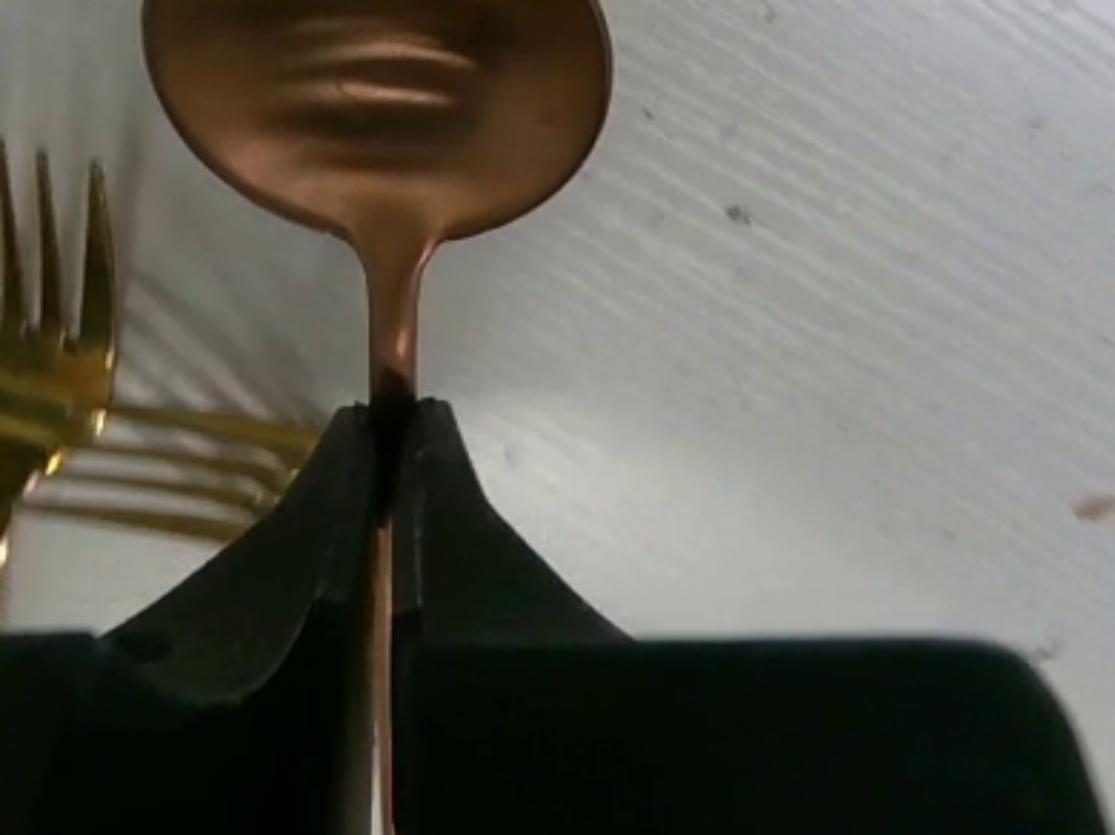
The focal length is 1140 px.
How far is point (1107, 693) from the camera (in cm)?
17.4
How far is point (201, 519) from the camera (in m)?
0.170
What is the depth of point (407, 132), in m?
0.128
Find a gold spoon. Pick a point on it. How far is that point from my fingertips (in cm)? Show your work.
Where the fingertips would meet: pixel (400, 429), depth: about 14.9 cm
Gold spoon: pixel (381, 52), depth: about 12.5 cm
Forward = object depth - fingertip depth = 12.5 - 14.9 = -2.4 cm
Right of the fingertips: about -0.1 cm
Down from the fingertips: about -4.5 cm
Distance = sqrt(forward^2 + right^2 + down^2) = sqrt((-2.4)^2 + (-0.1)^2 + (-4.5)^2) = 5.1 cm
